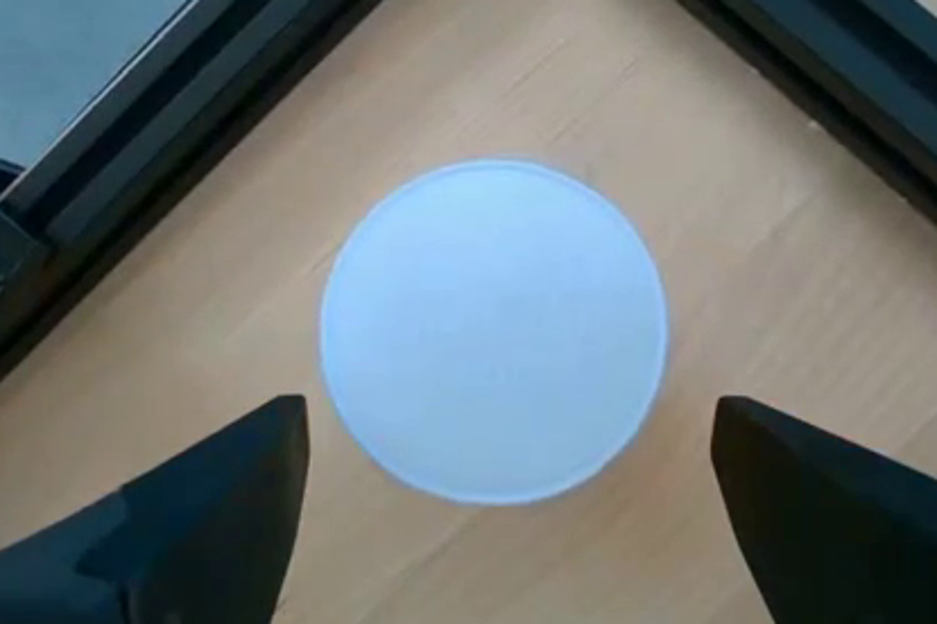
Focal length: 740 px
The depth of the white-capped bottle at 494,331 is 9 centimeters.
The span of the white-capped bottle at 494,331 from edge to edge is 4 centimeters.
